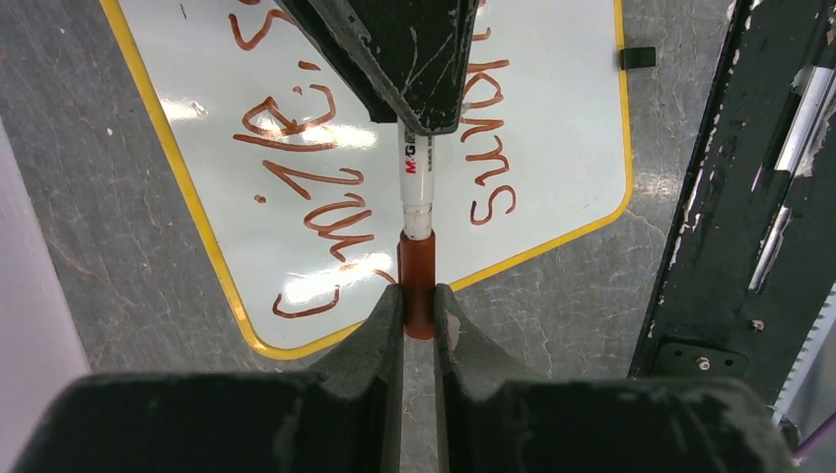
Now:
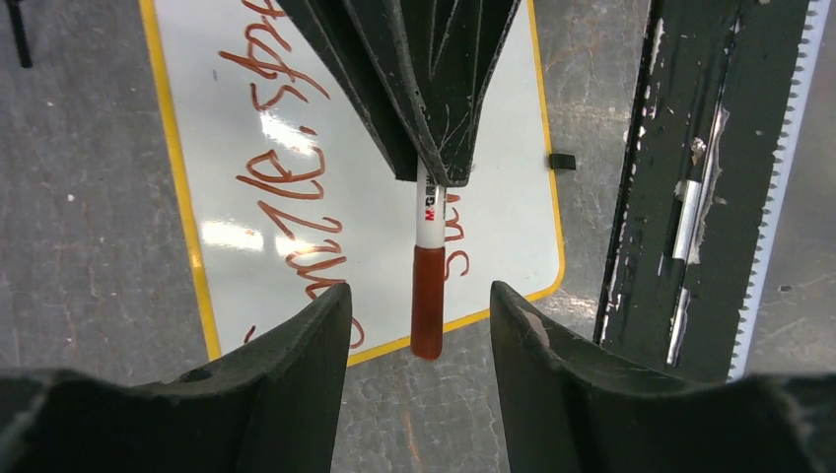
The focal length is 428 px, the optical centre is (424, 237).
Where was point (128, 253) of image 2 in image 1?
[175, 185]
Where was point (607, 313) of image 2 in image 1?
[681, 235]
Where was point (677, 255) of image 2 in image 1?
[782, 167]
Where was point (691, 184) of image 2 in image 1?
[818, 72]
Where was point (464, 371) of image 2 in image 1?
[516, 293]
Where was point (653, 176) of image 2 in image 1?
[762, 65]
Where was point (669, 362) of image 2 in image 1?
[752, 288]
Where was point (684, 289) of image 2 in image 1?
[784, 207]
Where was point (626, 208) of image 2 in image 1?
[719, 110]
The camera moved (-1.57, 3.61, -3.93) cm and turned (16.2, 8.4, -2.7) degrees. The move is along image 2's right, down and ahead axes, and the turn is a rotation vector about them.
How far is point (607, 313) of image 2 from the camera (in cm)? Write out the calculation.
Match in image 1: (681, 235)
Lens distortion: small
Without the rotation = (681, 235) rotated by (-16.2, -8.4, 2.7) degrees = (607, 365)
Shift in y = 365 - 313 = 52 px
Pixels from centre = 365 - 237 = 128 px
Depth = (focal length * move down - pixels from centre * move ahead) / shift = (428 * 3.61 - 128 * (-3.93)) / 52 = (1545.08 - (-503.04)) / 52 = 2048.12 / 52 = 39.4 cm
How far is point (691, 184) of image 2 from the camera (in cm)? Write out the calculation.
Match in image 1: (818, 72)
Lens distortion: small
Without the rotation = (818, 72) rotated by (-16.2, -8.4, 2.7) degrees = (702, 225)
Shift in y = 225 - 184 = 41 px
Pixels from centre = 225 - 237 = -12 px
Depth = (focal length * move down - pixels from centre * move ahead) / shift = (428 * 3.61 - (-12) * (-3.93)) / 41 = (1545.08 - 47.16) / 41 = 1497.92 / 41 = 36.5 cm
